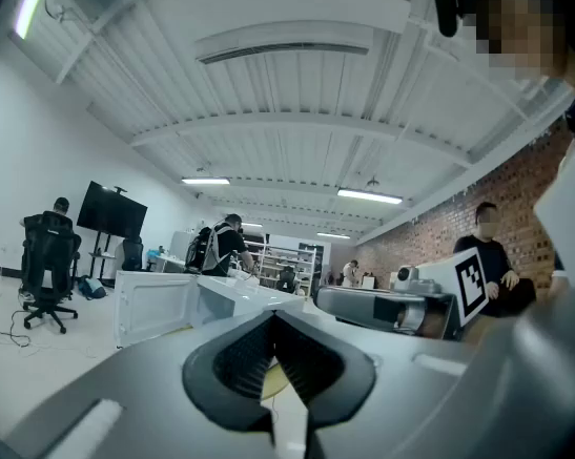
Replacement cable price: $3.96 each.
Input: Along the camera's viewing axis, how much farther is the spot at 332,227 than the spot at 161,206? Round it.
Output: Roughly 2.1 m farther from the camera.
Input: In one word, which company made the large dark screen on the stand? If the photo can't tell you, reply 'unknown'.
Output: Unknown
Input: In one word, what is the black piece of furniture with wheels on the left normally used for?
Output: Sitting
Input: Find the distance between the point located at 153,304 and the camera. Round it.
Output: That's 0.4 m.
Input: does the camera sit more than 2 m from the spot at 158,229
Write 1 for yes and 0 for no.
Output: 1
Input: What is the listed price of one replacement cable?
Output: $3.96 each
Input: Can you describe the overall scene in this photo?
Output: A wide-angle view shows a bright indoor workspace with a white beamed ceiling, strip lights and a brick wall on the right. Several people are sitting or standing around the room, among office chairs, shelves and a large dark screen on a stand. Dark ribbed gripper jaws are in the foreground, with white box-like equipment and a black-and-white square marker beyond them.
